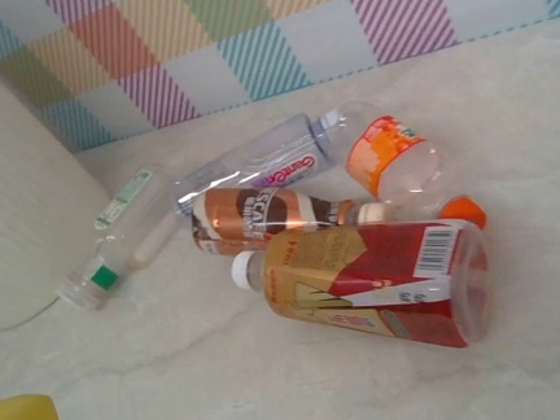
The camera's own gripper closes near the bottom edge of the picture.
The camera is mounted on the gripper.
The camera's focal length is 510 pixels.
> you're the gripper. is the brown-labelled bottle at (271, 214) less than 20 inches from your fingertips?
yes
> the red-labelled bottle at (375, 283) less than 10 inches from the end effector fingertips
yes
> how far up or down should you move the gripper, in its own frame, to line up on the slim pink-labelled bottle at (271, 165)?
Go 3 inches down.
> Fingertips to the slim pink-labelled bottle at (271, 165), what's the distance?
Close to 15 inches.
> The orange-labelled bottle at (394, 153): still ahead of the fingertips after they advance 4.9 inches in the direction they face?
yes
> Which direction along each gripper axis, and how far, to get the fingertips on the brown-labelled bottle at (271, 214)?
In the end effector's own frame, reaching the brown-labelled bottle at (271, 214) takes a move of 1 inch left, 4 inches down and 11 inches forward.
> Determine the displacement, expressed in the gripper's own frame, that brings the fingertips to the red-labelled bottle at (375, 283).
The TCP reaches the red-labelled bottle at (375, 283) after a tool-frame translation of 2 inches right, 3 inches down and 7 inches forward.
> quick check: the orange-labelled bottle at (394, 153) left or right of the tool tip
Right.
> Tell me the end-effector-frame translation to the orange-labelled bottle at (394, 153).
The gripper should go 2 inches right, 2 inches down and 11 inches forward.
